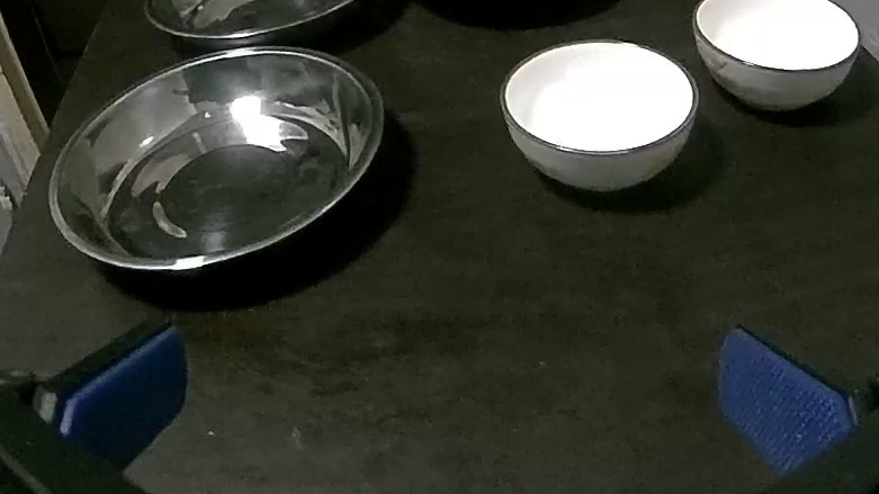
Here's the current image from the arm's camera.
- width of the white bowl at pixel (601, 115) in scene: 8.4 cm
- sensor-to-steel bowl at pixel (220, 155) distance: 41.4 cm
